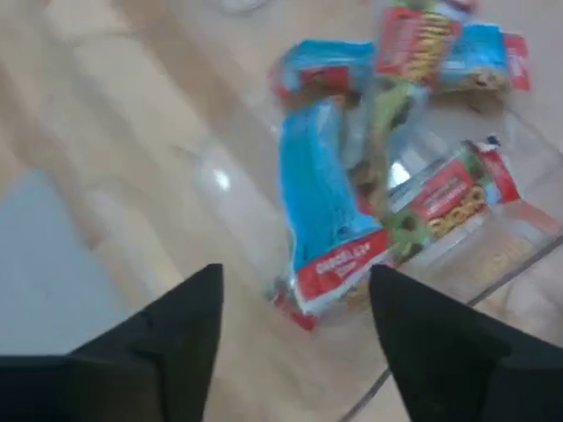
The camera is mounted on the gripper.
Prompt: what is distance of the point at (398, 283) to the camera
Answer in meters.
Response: 0.093 m.

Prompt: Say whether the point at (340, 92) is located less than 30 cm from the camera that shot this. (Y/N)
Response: Y.

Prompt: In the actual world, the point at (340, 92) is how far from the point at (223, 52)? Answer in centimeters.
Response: 8.6 cm.

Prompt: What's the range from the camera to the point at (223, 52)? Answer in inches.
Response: 9.8 in.

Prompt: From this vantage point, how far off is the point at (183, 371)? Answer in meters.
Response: 0.070 m.

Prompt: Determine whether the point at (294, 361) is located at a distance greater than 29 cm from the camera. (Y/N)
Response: N.

